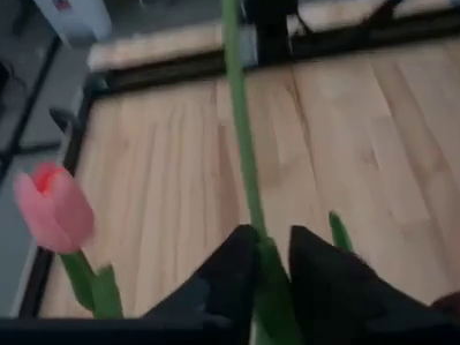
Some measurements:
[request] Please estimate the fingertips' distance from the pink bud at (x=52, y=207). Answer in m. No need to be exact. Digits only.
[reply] 0.11
